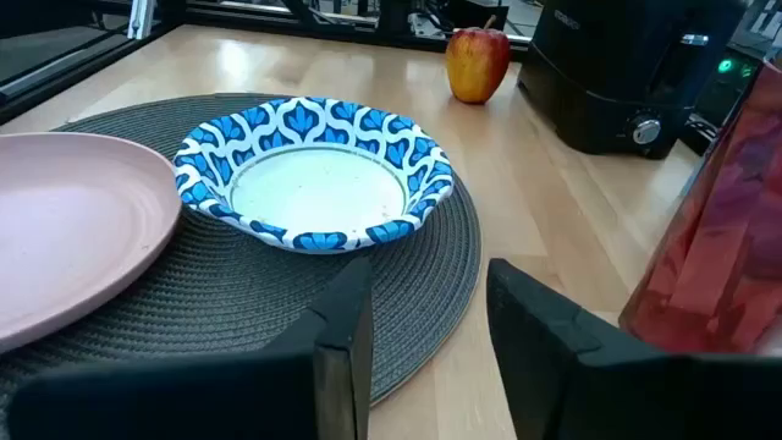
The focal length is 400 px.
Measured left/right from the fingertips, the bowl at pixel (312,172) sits 7.1 cm left.
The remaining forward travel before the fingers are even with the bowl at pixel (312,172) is 20.1 cm.
